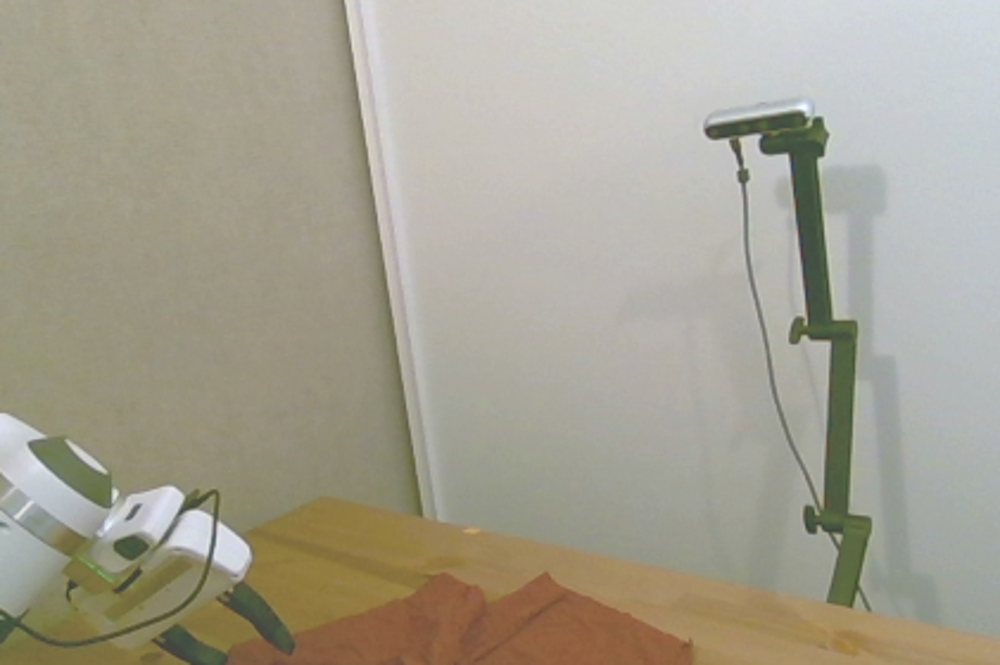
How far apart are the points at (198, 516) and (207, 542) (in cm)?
2.8
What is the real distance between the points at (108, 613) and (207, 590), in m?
0.13
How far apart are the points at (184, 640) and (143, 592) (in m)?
0.08
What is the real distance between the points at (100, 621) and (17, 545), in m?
0.22
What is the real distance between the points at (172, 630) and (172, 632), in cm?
0.2
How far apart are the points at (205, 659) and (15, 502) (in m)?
0.29
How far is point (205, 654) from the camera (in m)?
0.95
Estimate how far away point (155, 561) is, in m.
0.85
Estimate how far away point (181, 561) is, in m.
0.85
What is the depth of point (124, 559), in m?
0.84
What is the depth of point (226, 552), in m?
0.85
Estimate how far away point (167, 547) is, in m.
0.83
